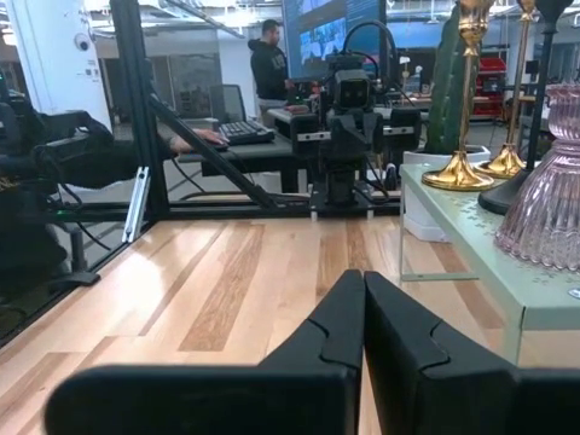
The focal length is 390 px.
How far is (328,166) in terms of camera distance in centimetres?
74.3

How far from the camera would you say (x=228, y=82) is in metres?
4.060

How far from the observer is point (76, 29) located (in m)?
3.239

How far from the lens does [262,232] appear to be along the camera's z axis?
27.33 inches

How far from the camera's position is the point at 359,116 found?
1.807ft

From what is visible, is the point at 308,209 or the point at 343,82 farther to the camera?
the point at 308,209

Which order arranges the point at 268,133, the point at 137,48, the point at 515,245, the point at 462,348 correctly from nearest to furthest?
the point at 462,348 → the point at 515,245 → the point at 137,48 → the point at 268,133

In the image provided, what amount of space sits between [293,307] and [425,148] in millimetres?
354

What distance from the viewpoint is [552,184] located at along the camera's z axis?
0.621 feet

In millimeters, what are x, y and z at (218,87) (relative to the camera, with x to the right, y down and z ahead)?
(-716, -1315, 4075)

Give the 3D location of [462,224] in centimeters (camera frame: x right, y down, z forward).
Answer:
(11.8, 0.5, 26.0)

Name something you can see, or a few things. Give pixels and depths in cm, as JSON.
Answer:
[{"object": "pinkish holder", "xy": [573, 181], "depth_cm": 18.4}]

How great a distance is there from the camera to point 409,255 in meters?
0.570

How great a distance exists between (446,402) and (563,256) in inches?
7.08

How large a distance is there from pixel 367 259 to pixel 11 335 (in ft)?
1.412

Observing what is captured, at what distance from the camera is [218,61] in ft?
13.182

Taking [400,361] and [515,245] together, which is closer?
[400,361]

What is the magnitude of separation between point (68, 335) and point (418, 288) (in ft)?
1.305
